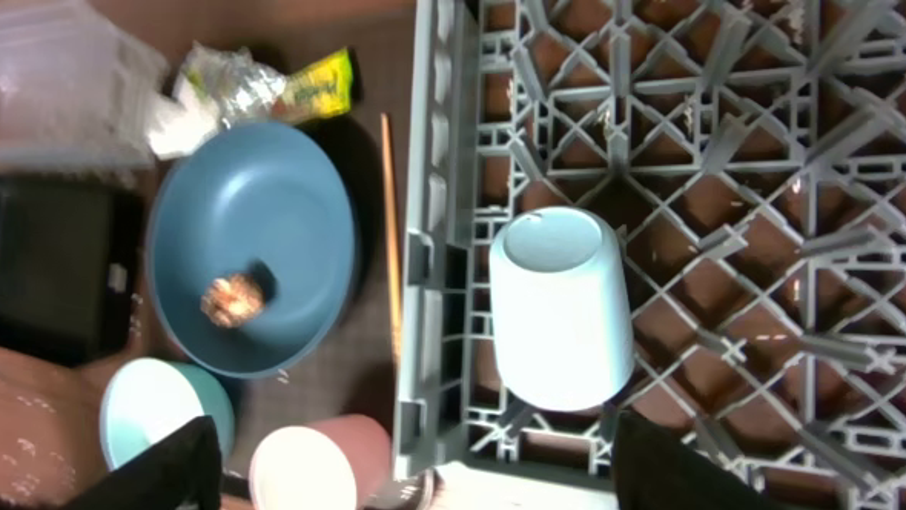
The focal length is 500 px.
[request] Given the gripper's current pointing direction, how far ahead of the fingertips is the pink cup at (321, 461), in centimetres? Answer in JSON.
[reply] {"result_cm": 16.4}
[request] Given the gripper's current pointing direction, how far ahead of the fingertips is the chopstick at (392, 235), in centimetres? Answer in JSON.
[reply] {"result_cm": 29.7}
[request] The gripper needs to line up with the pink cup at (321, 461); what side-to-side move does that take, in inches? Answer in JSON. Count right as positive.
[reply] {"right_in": -2.5}
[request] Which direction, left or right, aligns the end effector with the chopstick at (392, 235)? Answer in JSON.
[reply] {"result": "left"}
